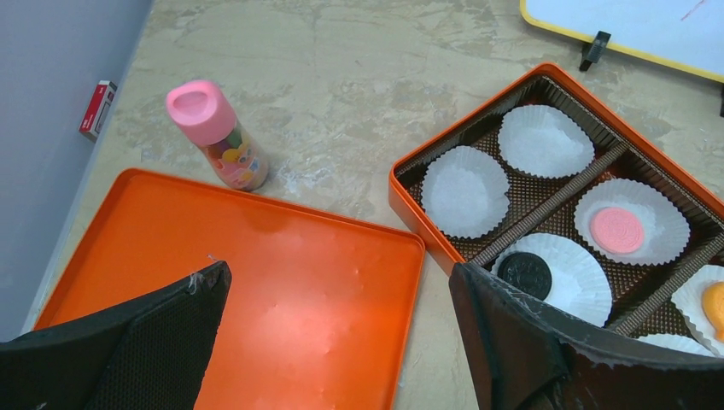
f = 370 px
A person facing the same way as the camera: which side of the pink-capped bottle at (x=218, y=137) is the pink cookie at (x=617, y=230) on for them, right or left? Answer: right
If you spun the picture half a turn, which of the flat orange lid or the pink-capped bottle at (x=218, y=137) would sit lower in the frame? Answer: the pink-capped bottle
If the right side of the image is trimmed away right up to the gripper, is the pink-capped bottle at (x=218, y=137) removed? Answer: no
Imagine showing someone this image flipped left-to-right; which object would they see farther left, the flat orange lid or the black cookie at (x=526, y=272)? Answer: the black cookie
Would panning the wrist camera slightly left bring the pink cookie at (x=617, y=230) nearer the image centre? Answer: no
If the black cookie at (x=526, y=272) switched sides relative to the gripper, would it end up on the camera's right? Answer: no
